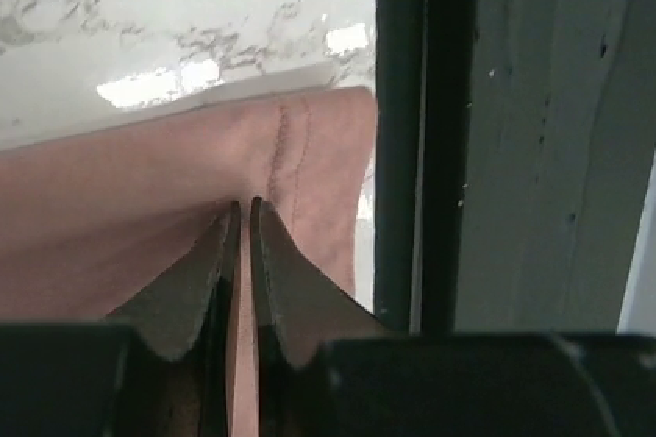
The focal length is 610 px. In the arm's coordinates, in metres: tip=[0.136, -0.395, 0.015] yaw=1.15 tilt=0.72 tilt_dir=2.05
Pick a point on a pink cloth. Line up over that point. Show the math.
Pink cloth: at (47, 231)
Spot straight below the gripper: (229, 206)
Offset right in the picture ≈ -0.044 m
Offset up in the picture ≈ 0.006 m (measured in the arm's xy plane; from this camera angle, the point appears below the landing spot)
Picture right, in the arm's axes = (cos(yaw), sin(yaw)) = (cos(1.15), sin(1.15)) = (0.408, 0.913)
Picture up, in the arm's axes = (-sin(yaw), cos(yaw)) = (-0.913, 0.408)
Move = offset right × picture right + offset up × picture up = -0.044 × (0.408, 0.913) + 0.006 × (-0.913, 0.408) = (-0.023, -0.038) m
Goal = tip + move = (0.136, -0.395) + (-0.023, -0.038) = (0.113, -0.433) m
Length of the move = √((-0.023)² + (-0.038)²) = 0.044 m
Lined up before the move (within 0.02 m)? 0.044 ≥ 0.02, so no
